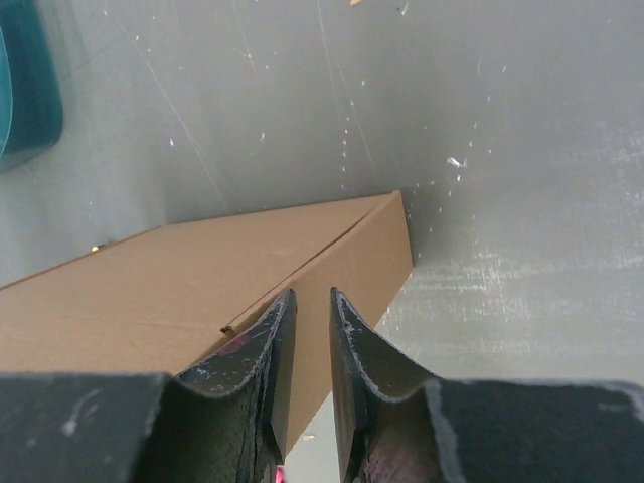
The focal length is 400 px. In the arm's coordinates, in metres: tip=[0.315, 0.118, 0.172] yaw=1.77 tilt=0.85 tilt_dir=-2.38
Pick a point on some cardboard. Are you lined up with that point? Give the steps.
Cardboard: pixel (142, 304)
Where the gripper would land if lowered straight down: (427, 240)
Gap right in the image ≈ -0.087 m
Gap up in the image ≈ -0.015 m
Image right, in the arm's axes = (cos(yaw), sin(yaw)) = (cos(1.77), sin(1.77)) = (-0.198, 0.980)
Image up, in the arm's axes = (-sin(yaw), cos(yaw)) = (-0.980, -0.198)
Move = gap right × image right + gap up × image up = -0.087 × (-0.198, 0.980) + (-0.015) × (-0.980, -0.198) = (0.032, -0.082) m
Goal = tip + move = (0.315, 0.118) + (0.032, -0.082) = (0.347, 0.036) m
Distance to move = √(0.032² + (-0.082)²) = 0.088 m
Lined up (within 0.02 m)? 0.088 ≥ 0.02, so no
